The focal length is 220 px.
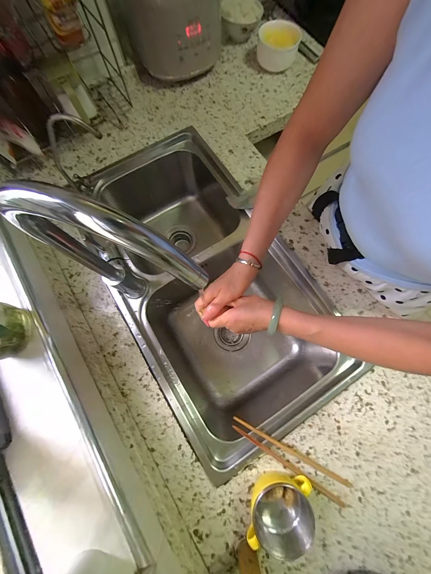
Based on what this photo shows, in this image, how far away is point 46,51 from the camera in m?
0.476

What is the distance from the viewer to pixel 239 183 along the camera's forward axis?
0.563 m

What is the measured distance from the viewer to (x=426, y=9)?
15.2cm

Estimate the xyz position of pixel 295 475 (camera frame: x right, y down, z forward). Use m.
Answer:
(0.145, 0.342, 0.390)

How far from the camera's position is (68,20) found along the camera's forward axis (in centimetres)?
39.9

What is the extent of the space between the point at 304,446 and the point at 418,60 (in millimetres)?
536

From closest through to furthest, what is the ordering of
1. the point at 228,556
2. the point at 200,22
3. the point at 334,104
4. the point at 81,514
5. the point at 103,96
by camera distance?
1. the point at 334,104
2. the point at 81,514
3. the point at 228,556
4. the point at 200,22
5. the point at 103,96

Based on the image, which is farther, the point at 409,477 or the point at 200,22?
the point at 200,22

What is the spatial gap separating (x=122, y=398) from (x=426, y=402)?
0.601 metres

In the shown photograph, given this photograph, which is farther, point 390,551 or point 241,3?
point 241,3

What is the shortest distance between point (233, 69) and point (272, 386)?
0.953 m

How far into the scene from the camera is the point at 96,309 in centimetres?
47.4

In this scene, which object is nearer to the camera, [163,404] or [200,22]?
[163,404]

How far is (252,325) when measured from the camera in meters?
0.362

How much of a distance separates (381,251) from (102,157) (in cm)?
67.8

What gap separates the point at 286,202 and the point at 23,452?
0.543m

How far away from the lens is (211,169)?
57.0 cm

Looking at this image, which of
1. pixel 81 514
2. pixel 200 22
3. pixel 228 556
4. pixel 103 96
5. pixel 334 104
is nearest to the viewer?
pixel 334 104

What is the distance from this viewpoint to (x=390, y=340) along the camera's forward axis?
0.912ft

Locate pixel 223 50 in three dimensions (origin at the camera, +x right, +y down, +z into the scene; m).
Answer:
(0.027, -0.739, 0.673)

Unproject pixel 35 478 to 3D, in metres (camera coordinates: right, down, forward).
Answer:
(-0.254, 0.270, 0.304)

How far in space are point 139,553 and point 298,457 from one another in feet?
0.935

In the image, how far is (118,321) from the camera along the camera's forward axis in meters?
0.468
